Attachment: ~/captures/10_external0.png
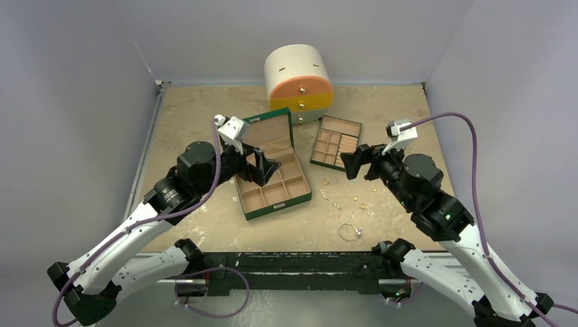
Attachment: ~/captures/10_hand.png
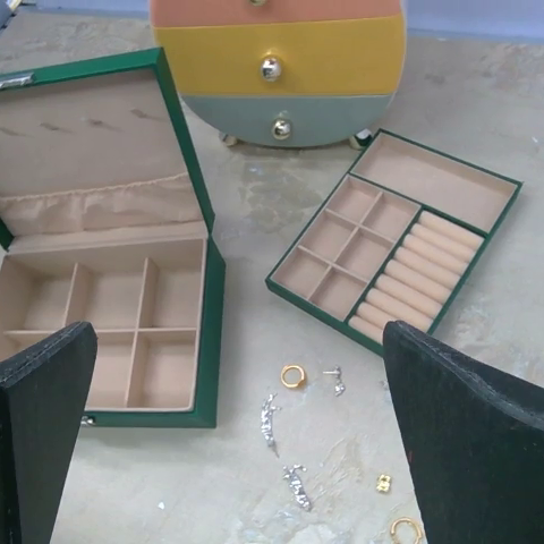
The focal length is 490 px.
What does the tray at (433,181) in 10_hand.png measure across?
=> 15.7 cm
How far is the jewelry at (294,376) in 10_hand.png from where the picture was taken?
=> 45.5 cm
